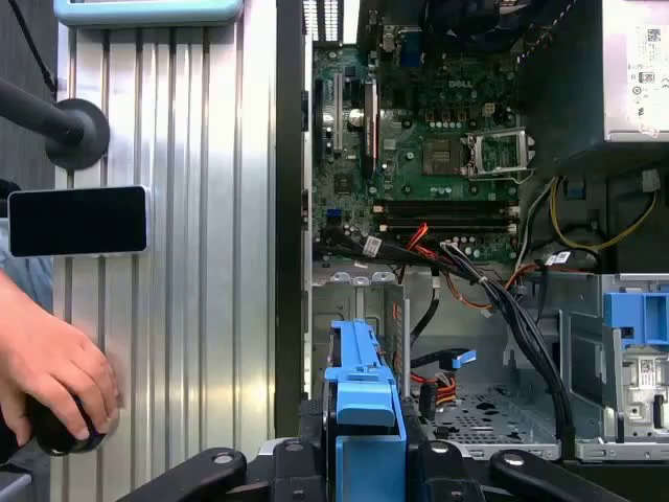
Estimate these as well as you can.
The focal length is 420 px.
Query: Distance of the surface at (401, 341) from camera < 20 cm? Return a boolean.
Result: False
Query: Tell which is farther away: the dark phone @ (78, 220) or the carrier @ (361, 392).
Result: The dark phone.
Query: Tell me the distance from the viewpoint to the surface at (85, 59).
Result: About 48.9 cm.
